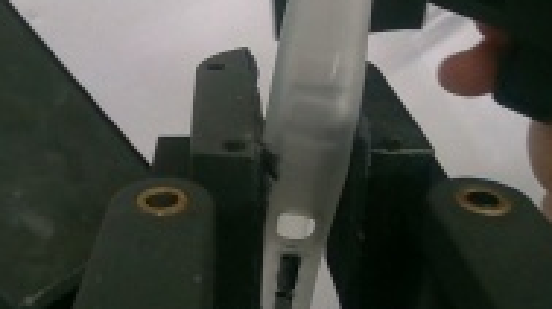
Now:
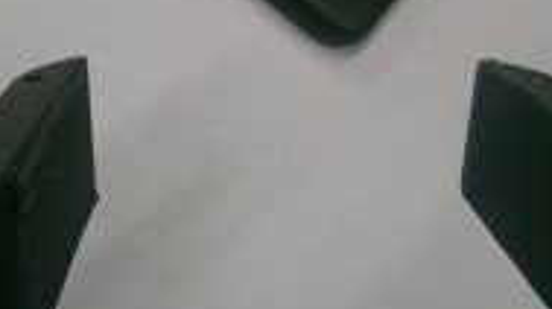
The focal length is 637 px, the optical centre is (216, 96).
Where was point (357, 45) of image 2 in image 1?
out of view
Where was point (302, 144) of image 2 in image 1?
out of view
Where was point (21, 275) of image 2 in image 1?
on the gripper
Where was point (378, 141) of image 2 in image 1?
out of view
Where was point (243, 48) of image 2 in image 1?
out of view
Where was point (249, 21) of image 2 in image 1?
out of view
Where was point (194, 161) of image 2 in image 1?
out of view
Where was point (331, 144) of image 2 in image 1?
out of view
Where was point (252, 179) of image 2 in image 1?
out of view
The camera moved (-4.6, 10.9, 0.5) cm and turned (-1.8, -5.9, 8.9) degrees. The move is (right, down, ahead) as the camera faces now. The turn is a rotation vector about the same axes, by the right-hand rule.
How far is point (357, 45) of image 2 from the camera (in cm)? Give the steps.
In image 1: out of view, so can't triangulate
Depth by eye ~ 19.7 cm
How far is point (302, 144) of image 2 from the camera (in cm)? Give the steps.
In image 1: out of view, so can't triangulate
Depth by eye ~ 17.5 cm
